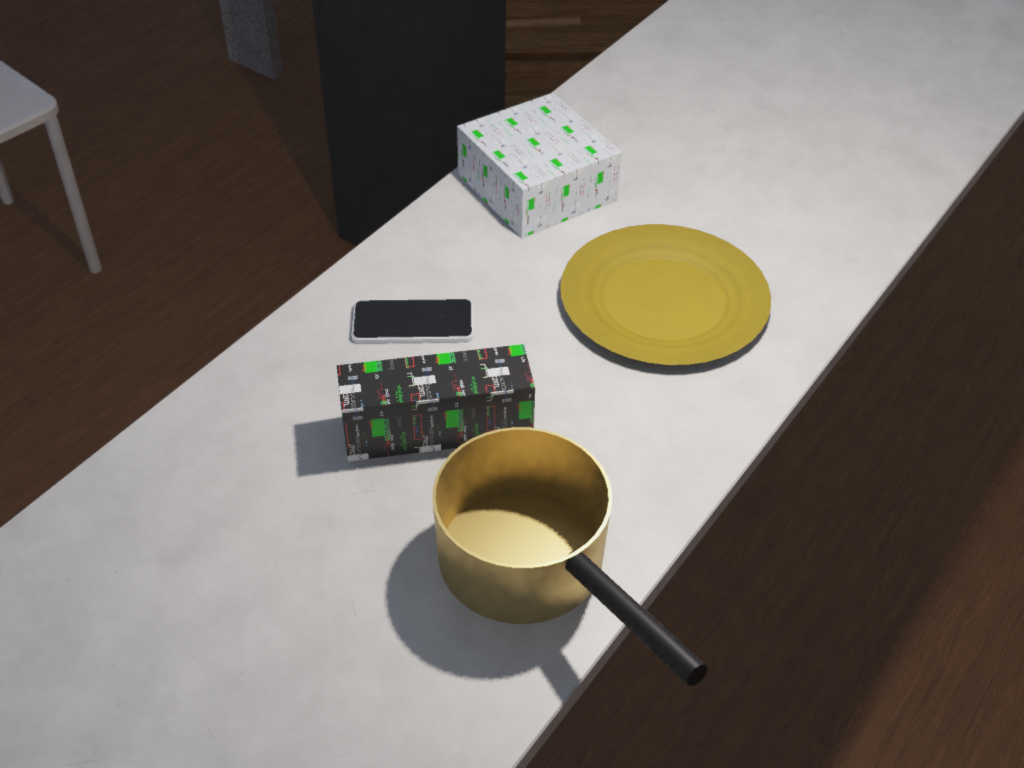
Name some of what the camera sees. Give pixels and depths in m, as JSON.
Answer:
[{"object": "phone", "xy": [412, 321], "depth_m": 1.475}, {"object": "box", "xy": [538, 164], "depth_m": 1.575}]

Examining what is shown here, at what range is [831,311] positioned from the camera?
4.946 ft

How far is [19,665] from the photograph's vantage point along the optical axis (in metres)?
1.159

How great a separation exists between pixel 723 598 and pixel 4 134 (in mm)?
1729

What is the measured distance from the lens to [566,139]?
5.293 ft

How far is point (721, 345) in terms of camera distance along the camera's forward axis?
1446mm

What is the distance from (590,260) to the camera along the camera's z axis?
154.8 centimetres

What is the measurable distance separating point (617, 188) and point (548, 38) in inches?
72.12

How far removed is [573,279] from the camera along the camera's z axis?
59.89 inches

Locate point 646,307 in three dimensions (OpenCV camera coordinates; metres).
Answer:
(0.161, -0.092, 1.503)

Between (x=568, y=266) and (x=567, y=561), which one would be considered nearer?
(x=567, y=561)

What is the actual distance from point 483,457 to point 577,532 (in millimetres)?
122

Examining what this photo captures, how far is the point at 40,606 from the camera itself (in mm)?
1204

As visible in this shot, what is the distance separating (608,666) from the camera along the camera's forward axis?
7.382 ft

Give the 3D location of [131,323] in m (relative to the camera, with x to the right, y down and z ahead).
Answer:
(-0.867, -0.138, 2.855)

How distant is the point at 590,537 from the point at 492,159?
0.551 m

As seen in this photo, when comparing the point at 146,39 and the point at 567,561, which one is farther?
the point at 146,39

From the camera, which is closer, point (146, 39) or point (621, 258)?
point (621, 258)
